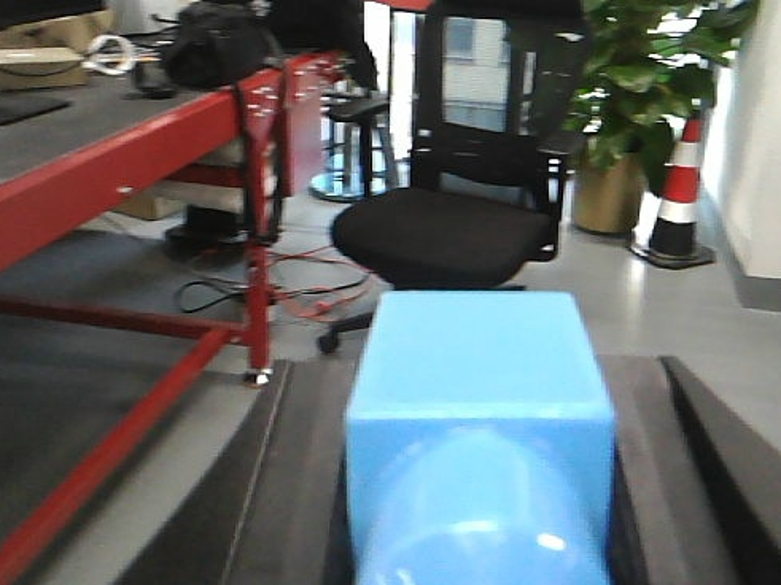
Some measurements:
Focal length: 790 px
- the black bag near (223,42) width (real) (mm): 171
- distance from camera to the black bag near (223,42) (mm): 1616
